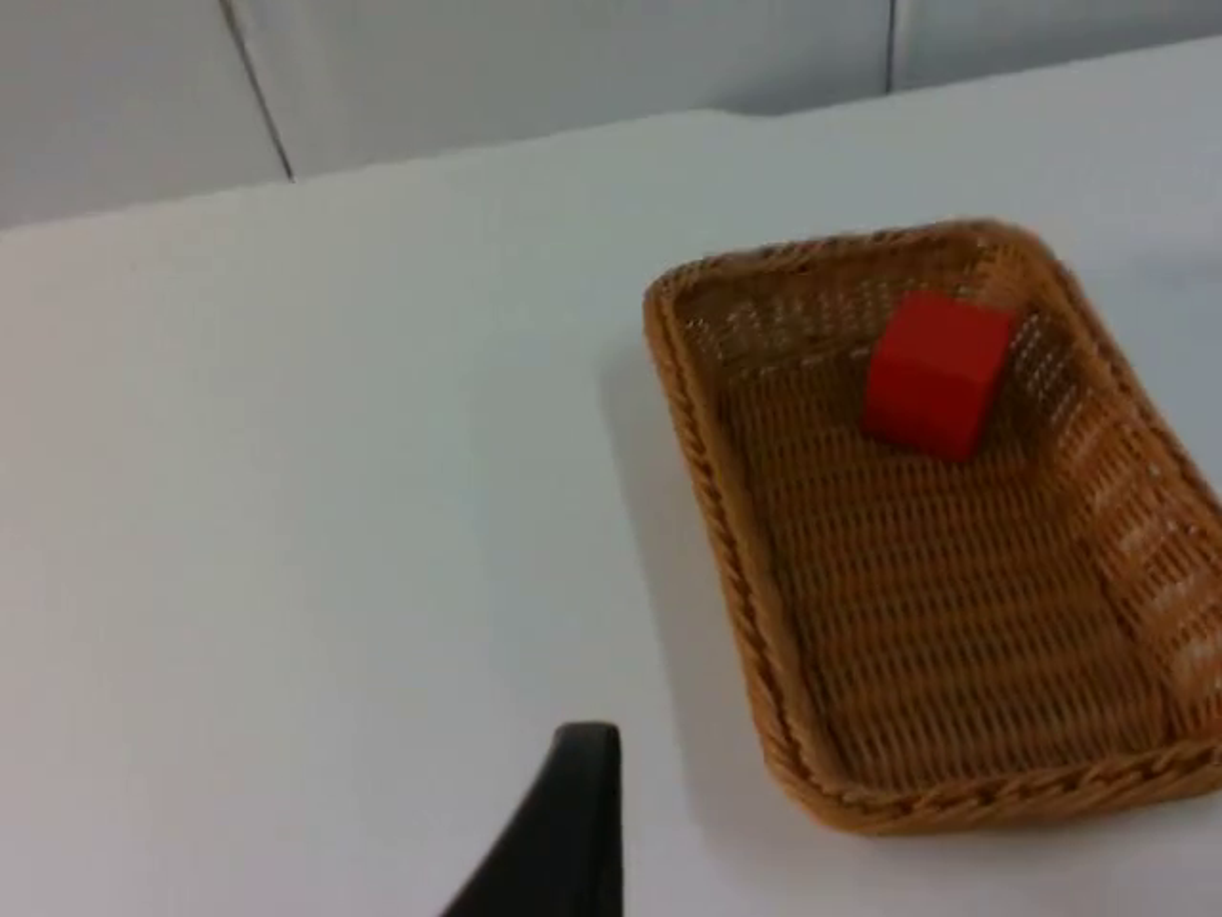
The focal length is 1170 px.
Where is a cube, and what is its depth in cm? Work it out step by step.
Location: (940, 354)
Opposite edges: (911, 446), (956, 300)
Size in pixels = √((956 − 911)² + (446 − 300)²) = 153 px
True size ≈ 6.5 cm
Distance = focal length × true size ÷ size in pixels = 1170 × 6.5 ÷ 153 = 49.7 cm
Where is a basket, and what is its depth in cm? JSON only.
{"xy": [978, 640], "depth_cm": 44.9}
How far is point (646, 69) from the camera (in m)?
0.738
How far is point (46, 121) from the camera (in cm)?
68.5
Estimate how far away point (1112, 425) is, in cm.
47.3
